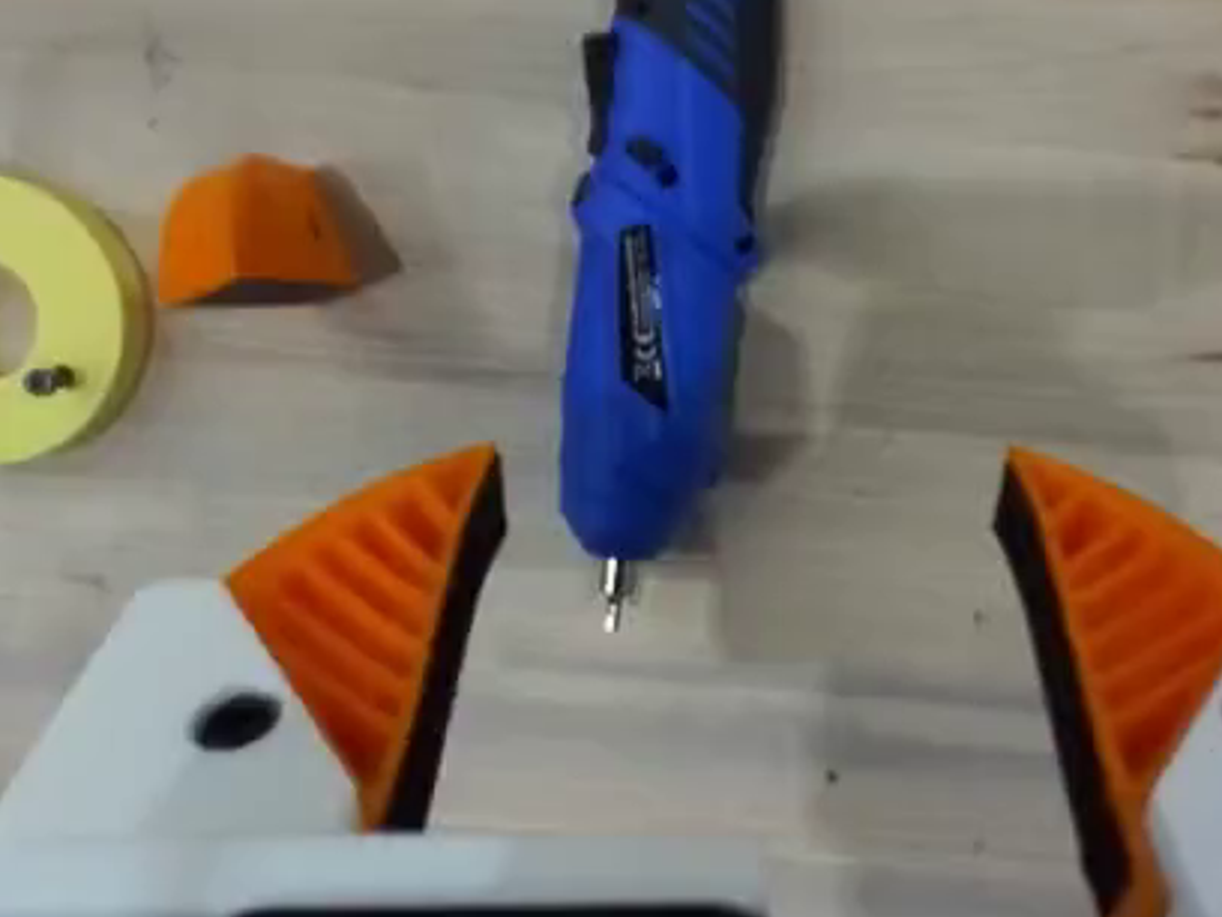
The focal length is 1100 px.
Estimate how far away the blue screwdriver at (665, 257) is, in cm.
31.8
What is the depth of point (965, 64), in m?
0.344
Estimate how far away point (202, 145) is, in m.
0.347
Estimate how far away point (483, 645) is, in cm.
36.4
